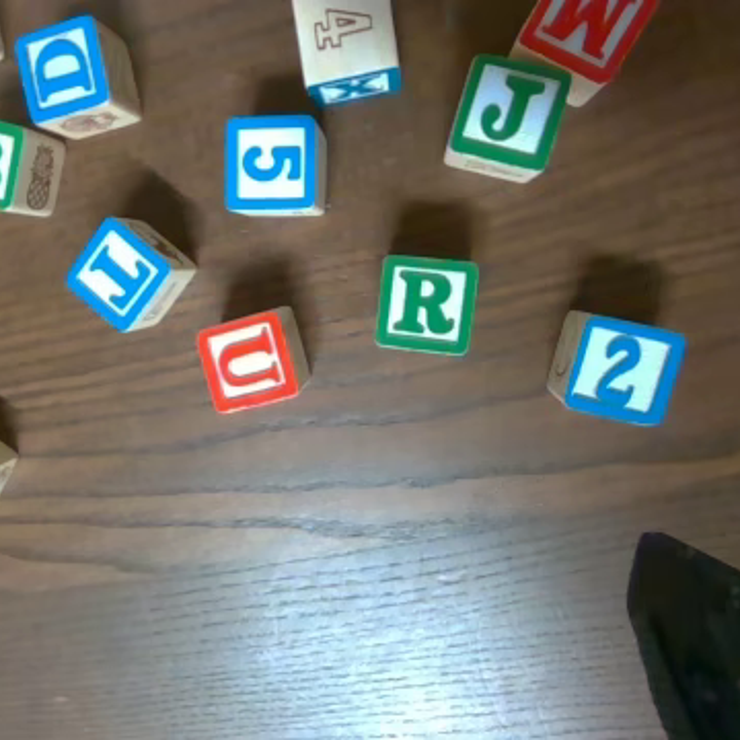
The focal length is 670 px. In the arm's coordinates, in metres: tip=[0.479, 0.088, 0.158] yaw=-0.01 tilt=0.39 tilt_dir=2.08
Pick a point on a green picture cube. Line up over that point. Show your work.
Green picture cube: pixel (430, 286)
Where the gripper would land: (362, 418)
Error right in the image ≈ 0.024 m
Error up in the image ≈ 0.049 m
Image right, in the arm's axes = (cos(yaw), sin(yaw)) = (cos(-0.01), sin(-0.01)) = (1.000, -0.010)
Image up, in the arm's axes = (-sin(yaw), cos(yaw)) = (0.010, 1.000)
Move = error right × image right + error up × image up = 0.024 × (1.000, -0.010) + 0.049 × (0.010, 1.000) = (0.024, 0.049) m
Goal = tip + move = (0.479, 0.088) + (0.024, 0.049) = (0.503, 0.137) m
Distance to move = √(0.024² + 0.049²) = 0.055 m
Lined up already (within 0.02 m)? 0.055 ≥ 0.02, so no
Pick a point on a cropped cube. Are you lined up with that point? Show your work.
Cropped cube: pixel (72, 58)
Where the gripper would land: (362, 418)
Error right in the image ≈ -0.097 m
Error up in the image ≈ 0.126 m
Image right, in the arm's axes = (cos(yaw), sin(yaw)) = (cos(-0.01), sin(-0.01)) = (1.000, -0.010)
Image up, in the arm's axes = (-sin(yaw), cos(yaw)) = (0.010, 1.000)
Move = error right × image right + error up × image up = -0.097 × (1.000, -0.010) + 0.126 × (0.010, 1.000) = (-0.096, 0.127) m
Goal = tip + move = (0.479, 0.088) + (-0.096, 0.127) = (0.383, 0.215) m
Distance to move = √((-0.096)² + 0.127²) = 0.159 m
Lined up (within 0.02 m)? 0.159 ≥ 0.02, so no
